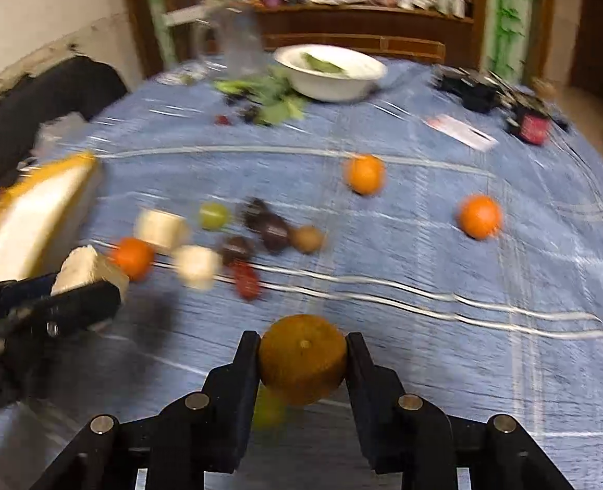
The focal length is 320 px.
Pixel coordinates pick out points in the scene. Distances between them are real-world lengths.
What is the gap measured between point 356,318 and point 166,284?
14.1cm

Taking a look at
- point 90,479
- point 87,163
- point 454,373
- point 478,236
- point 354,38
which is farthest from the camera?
point 354,38

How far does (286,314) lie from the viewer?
0.666 feet

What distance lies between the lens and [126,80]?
1400 millimetres

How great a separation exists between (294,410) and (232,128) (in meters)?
0.320

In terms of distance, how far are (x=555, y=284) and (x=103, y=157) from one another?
514 mm

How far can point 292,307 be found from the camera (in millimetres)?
206

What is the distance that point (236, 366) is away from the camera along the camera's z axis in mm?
95

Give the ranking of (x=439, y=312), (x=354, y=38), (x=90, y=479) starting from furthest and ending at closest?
(x=354, y=38)
(x=439, y=312)
(x=90, y=479)

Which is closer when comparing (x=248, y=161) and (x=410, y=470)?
(x=410, y=470)

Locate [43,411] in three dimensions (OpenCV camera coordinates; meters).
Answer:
(-0.187, 0.118, 0.151)

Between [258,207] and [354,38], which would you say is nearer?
[258,207]

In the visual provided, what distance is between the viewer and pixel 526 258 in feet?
0.696

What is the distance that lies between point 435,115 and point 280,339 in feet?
1.310

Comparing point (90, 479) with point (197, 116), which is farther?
point (197, 116)

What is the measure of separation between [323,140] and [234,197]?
122 millimetres

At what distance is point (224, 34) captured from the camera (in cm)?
43.7

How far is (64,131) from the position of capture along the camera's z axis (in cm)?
67.7

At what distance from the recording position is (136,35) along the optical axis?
118.1 cm

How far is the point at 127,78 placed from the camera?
140.0cm

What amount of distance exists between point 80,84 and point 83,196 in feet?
3.753

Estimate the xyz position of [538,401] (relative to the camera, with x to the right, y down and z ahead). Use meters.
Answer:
(0.146, 0.094, 0.139)

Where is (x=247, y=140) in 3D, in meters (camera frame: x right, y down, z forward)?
(-0.060, -0.119, 0.346)
